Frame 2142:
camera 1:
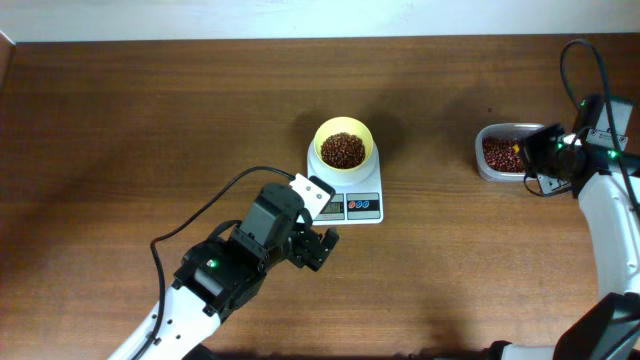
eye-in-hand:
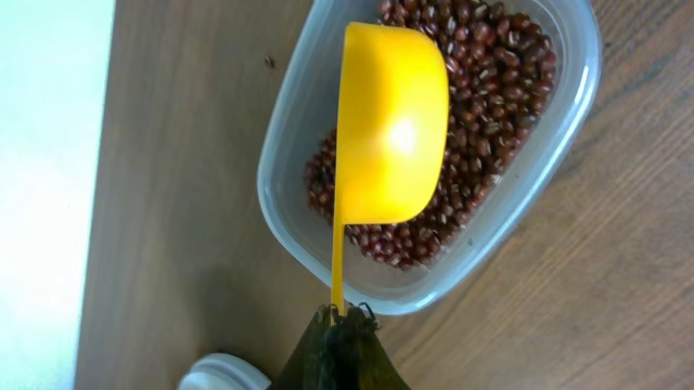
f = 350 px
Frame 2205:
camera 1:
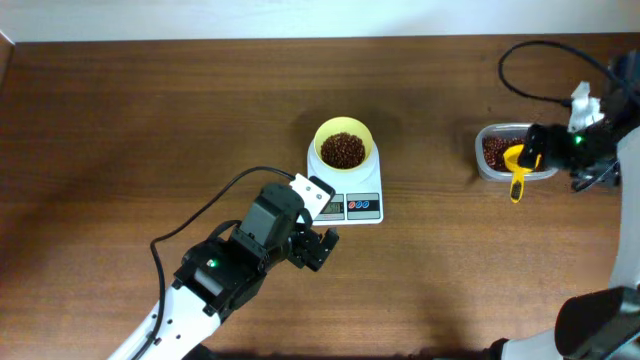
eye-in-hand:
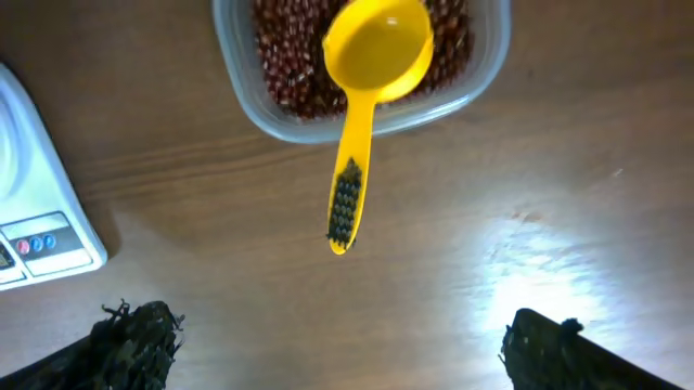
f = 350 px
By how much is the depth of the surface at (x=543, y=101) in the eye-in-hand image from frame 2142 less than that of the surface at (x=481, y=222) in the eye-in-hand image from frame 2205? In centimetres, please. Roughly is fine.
15cm.

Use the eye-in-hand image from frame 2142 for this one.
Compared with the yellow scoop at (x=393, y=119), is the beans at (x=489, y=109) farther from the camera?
Yes.

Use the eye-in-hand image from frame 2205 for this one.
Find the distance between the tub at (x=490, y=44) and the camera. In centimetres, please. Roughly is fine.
Roughly 20cm.

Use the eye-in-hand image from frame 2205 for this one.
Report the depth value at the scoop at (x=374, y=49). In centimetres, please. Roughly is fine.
Roughly 21cm.

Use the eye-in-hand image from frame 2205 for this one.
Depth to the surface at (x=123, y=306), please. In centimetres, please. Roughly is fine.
Roughly 35cm.

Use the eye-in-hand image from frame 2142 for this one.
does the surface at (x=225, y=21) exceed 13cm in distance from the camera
Yes.

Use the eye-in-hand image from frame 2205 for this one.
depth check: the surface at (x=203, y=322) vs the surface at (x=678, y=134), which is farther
The surface at (x=203, y=322).

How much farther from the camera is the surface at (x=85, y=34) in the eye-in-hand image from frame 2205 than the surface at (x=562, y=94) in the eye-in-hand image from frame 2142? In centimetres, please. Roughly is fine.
16cm.

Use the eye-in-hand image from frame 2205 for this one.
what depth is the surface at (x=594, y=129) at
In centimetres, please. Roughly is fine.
Roughly 27cm.

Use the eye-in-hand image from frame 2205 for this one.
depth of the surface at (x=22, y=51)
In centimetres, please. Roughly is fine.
Roughly 29cm.

